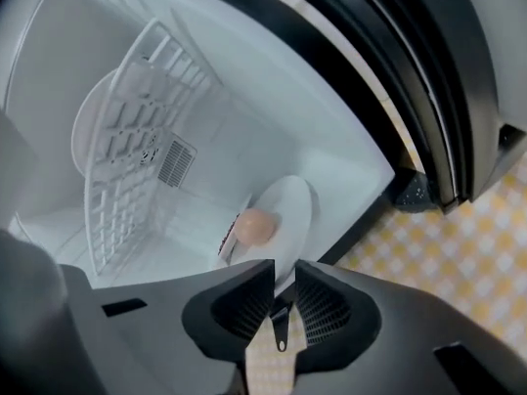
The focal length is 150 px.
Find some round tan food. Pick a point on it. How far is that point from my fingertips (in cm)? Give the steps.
Where the fingertips would meet: at (275, 257), depth ≈ 10.7 cm
Round tan food: at (259, 226), depth ≈ 15.0 cm
Forward = object depth - fingertip depth = 15.0 - 10.7 = 4.3 cm
Right of the fingertips ≈ -2.0 cm
Down from the fingertips ≈ -1.4 cm
Distance = √(forward² + right² + down²) = √(4.3² + (-2.0)² + (-1.4)²) = 4.9 cm
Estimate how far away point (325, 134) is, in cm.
11.9
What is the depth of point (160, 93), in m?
0.117
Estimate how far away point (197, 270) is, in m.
0.283
